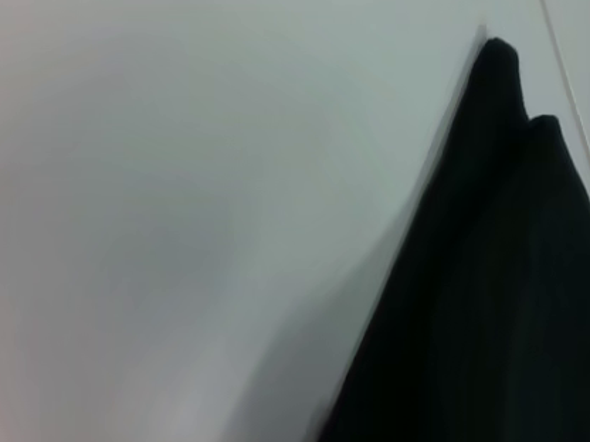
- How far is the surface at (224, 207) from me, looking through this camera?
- It's about 17.6 centimetres away.
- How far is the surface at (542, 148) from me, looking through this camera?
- It's about 28.6 centimetres away.
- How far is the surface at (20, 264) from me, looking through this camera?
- It's about 13.5 centimetres away.
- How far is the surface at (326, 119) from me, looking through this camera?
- It's about 20.9 centimetres away.
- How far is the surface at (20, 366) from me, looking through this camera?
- It's about 13.5 centimetres away.
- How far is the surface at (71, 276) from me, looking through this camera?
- It's about 14.3 centimetres away.
